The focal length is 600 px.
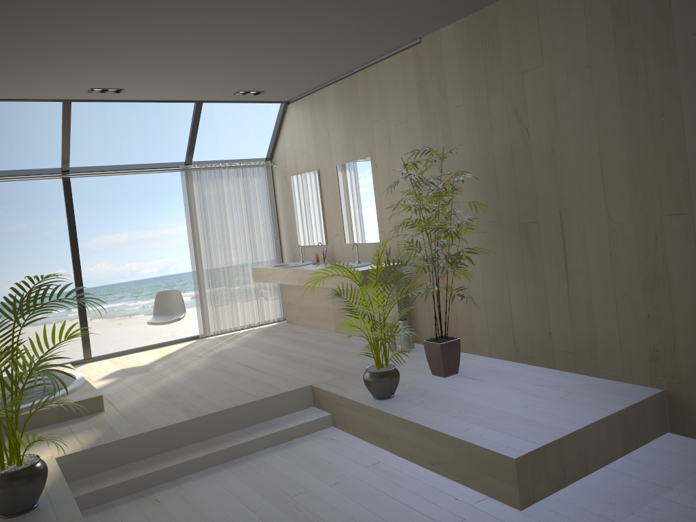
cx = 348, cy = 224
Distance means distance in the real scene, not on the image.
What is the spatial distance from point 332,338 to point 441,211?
2.52 metres

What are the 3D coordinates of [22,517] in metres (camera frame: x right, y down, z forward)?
(-1.60, 1.44, 2.95)

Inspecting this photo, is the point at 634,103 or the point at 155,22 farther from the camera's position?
the point at 155,22

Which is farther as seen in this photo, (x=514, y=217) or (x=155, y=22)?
(x=514, y=217)

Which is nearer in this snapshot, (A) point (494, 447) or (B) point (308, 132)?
(A) point (494, 447)

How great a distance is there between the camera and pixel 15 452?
3.00 metres

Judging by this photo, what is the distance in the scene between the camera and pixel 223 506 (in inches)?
134

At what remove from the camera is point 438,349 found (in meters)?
4.49

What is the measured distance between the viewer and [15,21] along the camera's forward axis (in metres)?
3.82

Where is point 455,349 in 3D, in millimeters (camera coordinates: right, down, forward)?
(809, 943, 4548)

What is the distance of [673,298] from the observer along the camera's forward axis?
3618 millimetres

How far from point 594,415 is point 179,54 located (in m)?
4.02

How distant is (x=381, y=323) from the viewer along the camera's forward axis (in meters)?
4.34

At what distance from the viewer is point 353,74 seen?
20.2 ft

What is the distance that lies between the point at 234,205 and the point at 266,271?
0.98 metres

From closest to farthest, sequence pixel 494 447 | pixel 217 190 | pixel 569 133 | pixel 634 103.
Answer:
pixel 494 447, pixel 634 103, pixel 569 133, pixel 217 190

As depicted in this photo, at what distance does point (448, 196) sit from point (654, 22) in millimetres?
1879

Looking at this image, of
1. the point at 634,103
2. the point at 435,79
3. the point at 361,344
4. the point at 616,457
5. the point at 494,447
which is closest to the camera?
the point at 494,447

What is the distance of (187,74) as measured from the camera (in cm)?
557

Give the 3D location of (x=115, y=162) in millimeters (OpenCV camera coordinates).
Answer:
(-6398, -1707, 16535)

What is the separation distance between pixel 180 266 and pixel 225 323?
10.3 metres

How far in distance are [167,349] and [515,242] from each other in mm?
4227

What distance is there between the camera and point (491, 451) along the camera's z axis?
10.2 ft
